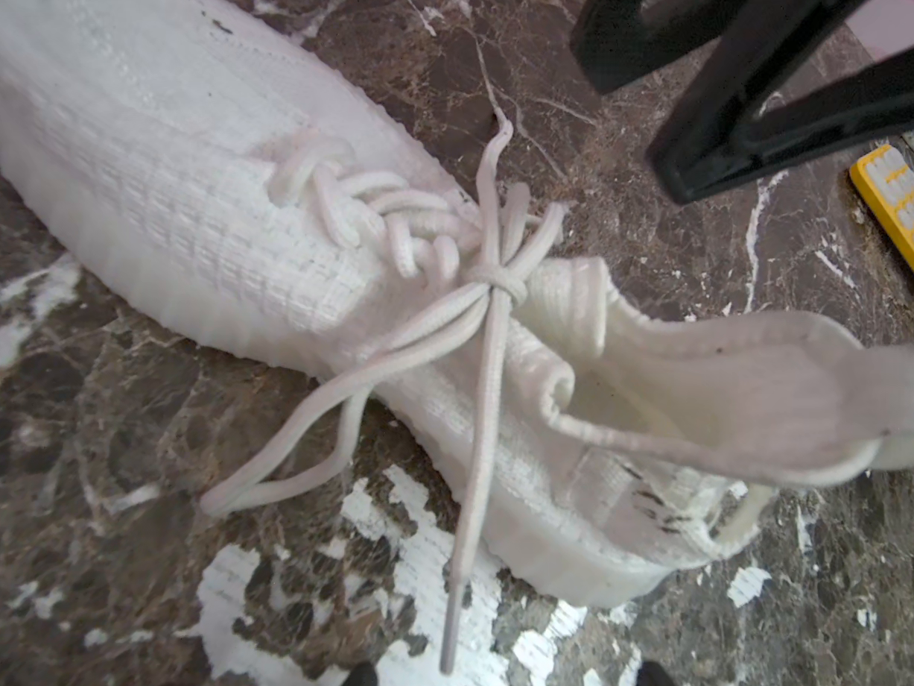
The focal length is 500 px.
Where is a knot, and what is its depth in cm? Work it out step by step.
Position in the image: (491, 275)
Edges: (471, 267), (526, 295)
Apparent size = sqrt((526 - 471)^2 + (295 - 267)^2) = 62 px
Actual size ≈ 1.4 cm
Distance from the camera = focal length * actual size / apparent size = 500 * 1.4 / 62 = 11.3 cm
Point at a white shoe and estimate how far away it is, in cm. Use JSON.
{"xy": [213, 169], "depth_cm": 11.4}
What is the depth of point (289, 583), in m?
0.136
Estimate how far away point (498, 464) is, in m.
0.129
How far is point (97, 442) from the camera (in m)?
0.125
